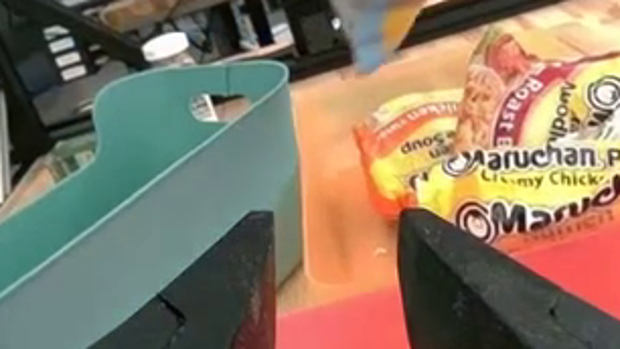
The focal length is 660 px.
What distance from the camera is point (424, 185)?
28.7 cm

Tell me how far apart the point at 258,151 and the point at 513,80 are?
0.149m

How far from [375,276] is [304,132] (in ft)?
0.817

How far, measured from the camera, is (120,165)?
497 millimetres

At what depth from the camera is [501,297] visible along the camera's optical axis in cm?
7.5

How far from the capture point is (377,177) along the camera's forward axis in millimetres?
429

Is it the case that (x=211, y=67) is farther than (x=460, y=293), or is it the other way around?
(x=211, y=67)

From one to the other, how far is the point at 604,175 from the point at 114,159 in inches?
13.78

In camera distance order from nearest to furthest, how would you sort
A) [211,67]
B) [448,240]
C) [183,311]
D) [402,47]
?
[183,311], [448,240], [211,67], [402,47]

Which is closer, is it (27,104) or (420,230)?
(420,230)

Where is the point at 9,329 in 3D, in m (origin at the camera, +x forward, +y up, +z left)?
(0.232, -0.055, 0.107)

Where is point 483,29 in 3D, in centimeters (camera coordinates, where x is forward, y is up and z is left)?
(73.9, 16.3, -19.4)

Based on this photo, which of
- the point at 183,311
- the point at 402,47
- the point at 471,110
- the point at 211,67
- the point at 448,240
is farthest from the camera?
the point at 402,47

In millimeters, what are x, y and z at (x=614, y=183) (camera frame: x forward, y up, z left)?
(267, -3, -122)

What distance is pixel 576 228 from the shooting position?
10.61 inches

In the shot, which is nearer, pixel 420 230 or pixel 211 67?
pixel 420 230

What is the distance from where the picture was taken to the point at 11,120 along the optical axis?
77.3 centimetres

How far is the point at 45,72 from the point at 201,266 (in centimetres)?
88.1

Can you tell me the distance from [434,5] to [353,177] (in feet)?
1.261

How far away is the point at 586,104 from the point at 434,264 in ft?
0.953

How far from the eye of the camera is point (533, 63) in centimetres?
37.8

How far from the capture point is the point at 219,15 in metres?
1.747

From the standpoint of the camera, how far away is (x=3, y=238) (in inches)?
16.36
